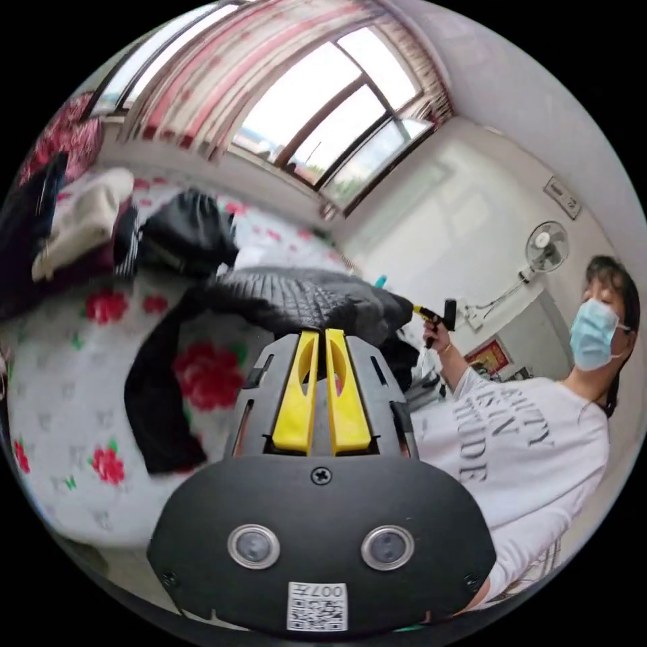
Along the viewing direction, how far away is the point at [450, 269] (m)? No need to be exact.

Approx. 1.33 metres

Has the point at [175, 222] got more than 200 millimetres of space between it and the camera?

Yes

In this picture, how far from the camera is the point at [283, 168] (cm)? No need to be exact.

Approx. 137 centimetres

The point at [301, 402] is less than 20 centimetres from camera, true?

Yes

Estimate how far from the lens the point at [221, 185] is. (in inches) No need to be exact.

Approx. 43 inches

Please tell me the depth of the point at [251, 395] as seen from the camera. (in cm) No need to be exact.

Approx. 7 centimetres

